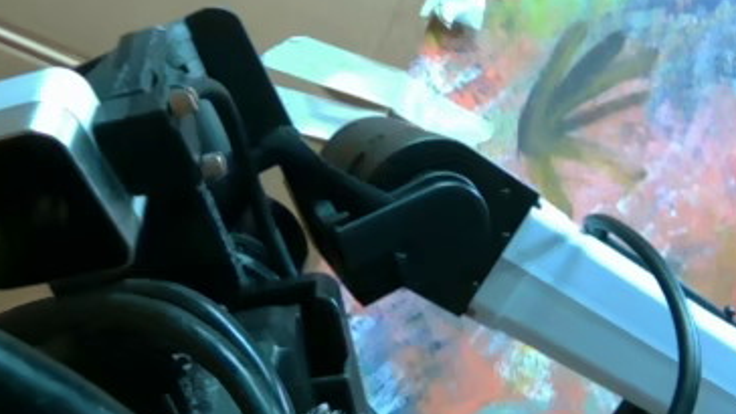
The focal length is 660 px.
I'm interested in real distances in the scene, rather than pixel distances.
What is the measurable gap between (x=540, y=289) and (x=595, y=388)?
896 mm

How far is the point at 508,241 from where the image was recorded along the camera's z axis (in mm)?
273

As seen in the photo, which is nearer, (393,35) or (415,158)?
(415,158)

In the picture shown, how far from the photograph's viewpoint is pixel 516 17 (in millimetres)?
890

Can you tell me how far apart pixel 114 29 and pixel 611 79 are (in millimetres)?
670

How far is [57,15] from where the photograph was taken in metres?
0.69

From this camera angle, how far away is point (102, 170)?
13.8 centimetres

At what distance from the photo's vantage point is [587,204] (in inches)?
39.46

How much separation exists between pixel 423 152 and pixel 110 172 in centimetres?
13.3

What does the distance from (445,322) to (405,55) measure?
387mm

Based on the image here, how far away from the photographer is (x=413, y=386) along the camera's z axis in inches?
38.42

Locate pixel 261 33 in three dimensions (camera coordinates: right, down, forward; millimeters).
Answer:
(-127, -205, 773)

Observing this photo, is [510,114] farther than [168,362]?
Yes

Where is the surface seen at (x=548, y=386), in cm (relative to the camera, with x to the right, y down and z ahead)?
(28.1, 28.4, 106.1)

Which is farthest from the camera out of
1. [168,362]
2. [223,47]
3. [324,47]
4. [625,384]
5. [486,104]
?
[486,104]

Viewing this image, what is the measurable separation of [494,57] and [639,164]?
295 mm

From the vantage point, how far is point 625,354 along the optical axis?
12.20 inches

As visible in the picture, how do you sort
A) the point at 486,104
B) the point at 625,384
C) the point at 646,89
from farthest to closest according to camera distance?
the point at 646,89 → the point at 486,104 → the point at 625,384

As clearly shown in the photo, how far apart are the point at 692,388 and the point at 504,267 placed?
0.377ft

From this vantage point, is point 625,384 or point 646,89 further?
point 646,89

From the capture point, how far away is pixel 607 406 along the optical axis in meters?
1.11

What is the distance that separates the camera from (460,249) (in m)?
0.26

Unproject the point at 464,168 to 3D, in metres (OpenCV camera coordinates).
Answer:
(0.036, -0.014, 0.256)
